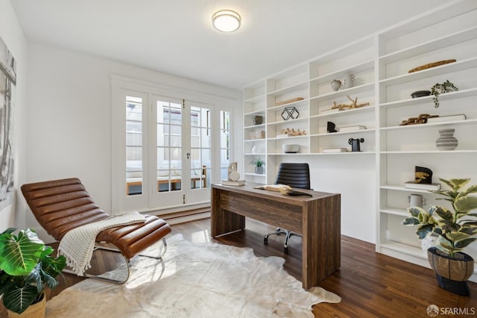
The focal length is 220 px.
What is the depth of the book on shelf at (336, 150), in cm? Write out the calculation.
Endpoints: (321, 151), (347, 149)
True size ≈ 35.2 cm
Size in the image = sqrt((347 - 321)^2 + (151 - 149)^2) = 26 px
Distance from the camera = focal length * true size / size in the image = 220 * 35.2 / 26 = 297.8 cm
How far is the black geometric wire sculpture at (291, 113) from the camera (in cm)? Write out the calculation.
Endpoints: (280, 113), (299, 113)
True size ≈ 33.2 cm
Size in the image = 299 - 280 = 19 px
Distance from the camera = focal length * true size / size in the image = 220 * 33.2 / 19 = 384.4 cm
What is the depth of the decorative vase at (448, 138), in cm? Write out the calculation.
Endpoints: (435, 142), (458, 142)
True size ≈ 21.9 cm
Size in the image = 458 - 435 = 23 px
Distance from the camera = focal length * true size / size in the image = 220 * 21.9 / 23 = 209.5 cm
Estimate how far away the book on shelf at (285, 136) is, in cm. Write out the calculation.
Endpoints: (276, 136), (292, 136)
True size ≈ 28.2 cm
Size in the image = 292 - 276 = 16 px
Distance from the camera = focal length * true size / size in the image = 220 * 28.2 / 16 = 387.8 cm
